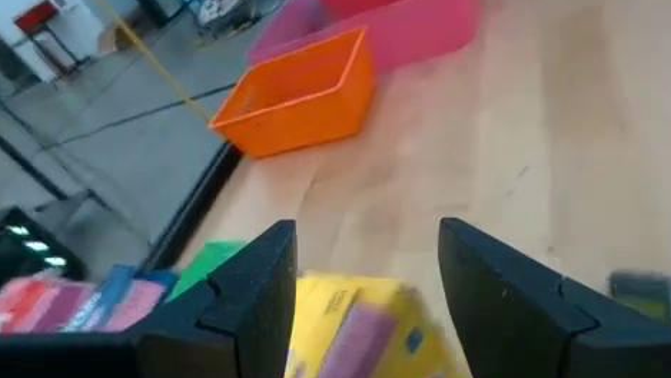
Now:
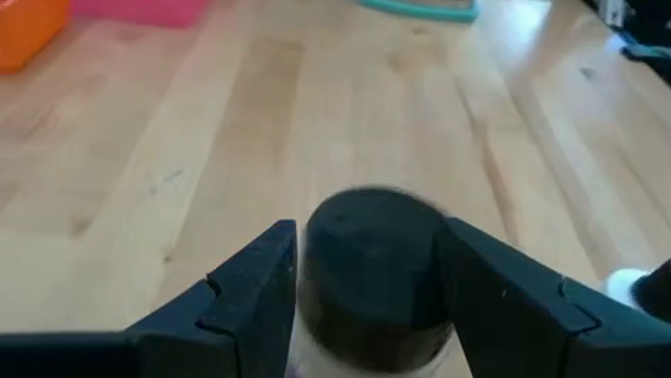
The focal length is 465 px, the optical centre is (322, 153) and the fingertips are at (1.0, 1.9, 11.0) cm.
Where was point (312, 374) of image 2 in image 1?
out of view
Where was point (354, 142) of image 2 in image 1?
out of view
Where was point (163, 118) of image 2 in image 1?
[487, 127]
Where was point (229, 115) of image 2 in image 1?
[550, 102]
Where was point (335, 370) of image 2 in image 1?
out of view
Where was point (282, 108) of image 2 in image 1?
[605, 76]
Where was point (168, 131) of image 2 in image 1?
[497, 136]
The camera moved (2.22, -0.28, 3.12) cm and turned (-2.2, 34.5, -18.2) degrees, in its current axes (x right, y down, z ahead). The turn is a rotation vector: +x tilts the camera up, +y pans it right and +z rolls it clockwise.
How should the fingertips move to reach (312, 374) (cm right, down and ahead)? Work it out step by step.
In image 1: out of view, so can't triangulate
Estimated depth ≈ 11.4 cm
Right of the camera = (x − centre x) × depth ÷ focal length = (312 − 322) × 11.4 ÷ 465 = -0.2 cm
Down from the camera = (y − centre y) × depth ÷ focal length = (374 − 153) × 11.4 ÷ 465 = 5.4 cm
Offset = (right, down, depth) − fingertips = (-0.2, 5.4, 11.4) − (1.0, 1.9, 11.0) = (-1.2, 3.5, 0.4) cm
Between the fingers? no
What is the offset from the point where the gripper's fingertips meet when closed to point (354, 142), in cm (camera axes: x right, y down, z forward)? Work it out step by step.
In image 1: out of view, so can't triangulate
Estimated depth ≈ 32.3 cm
Right of the camera = (x − centre x) × depth ÷ focal length = (354 − 322) × 32.3 ÷ 465 = 2.2 cm
Down from the camera = (y − centre y) × depth ÷ focal length = (142 − 153) × 32.3 ÷ 465 = -0.8 cm
Offset = (right, down, depth) − fingertips = (2.2, -0.8, 32.3) − (1.0, 1.9, 11.0) = (1.2, -2.7, 21.3) cm
Between the fingers? no
